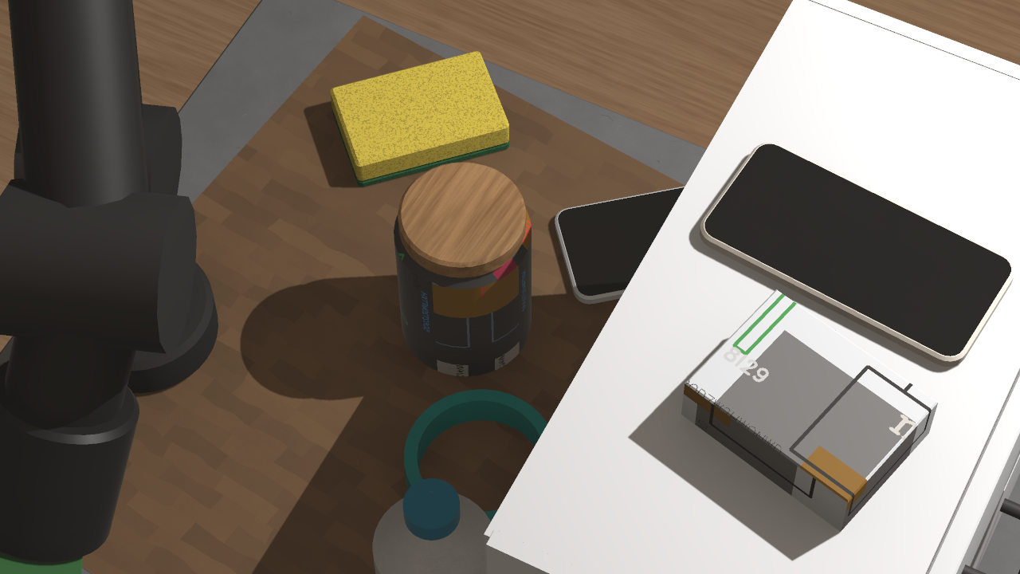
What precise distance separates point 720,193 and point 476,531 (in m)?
0.231

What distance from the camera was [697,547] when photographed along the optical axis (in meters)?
1.051

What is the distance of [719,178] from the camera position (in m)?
1.164

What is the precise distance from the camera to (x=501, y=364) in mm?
1429

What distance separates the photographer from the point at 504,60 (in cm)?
260.1

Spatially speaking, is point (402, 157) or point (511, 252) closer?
point (511, 252)

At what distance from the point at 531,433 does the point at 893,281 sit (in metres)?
0.341

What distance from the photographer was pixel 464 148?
1.514 meters

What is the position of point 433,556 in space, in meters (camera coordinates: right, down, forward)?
(-0.040, 0.143, 1.219)

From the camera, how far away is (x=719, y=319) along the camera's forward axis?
44.02 inches

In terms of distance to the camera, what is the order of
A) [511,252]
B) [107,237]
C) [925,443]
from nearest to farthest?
[107,237] < [925,443] < [511,252]

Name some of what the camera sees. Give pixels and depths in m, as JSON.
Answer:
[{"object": "box", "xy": [808, 409], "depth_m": 1.055}, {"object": "sponge", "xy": [419, 118], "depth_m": 1.513}]

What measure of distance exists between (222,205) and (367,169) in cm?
9.9

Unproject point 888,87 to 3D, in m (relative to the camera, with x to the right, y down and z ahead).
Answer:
(0.197, -0.104, 1.195)

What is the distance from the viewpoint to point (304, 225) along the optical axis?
4.916ft

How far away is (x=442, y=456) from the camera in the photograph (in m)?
1.404

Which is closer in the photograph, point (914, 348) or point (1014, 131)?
point (914, 348)

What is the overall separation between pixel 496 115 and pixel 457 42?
1.116 meters
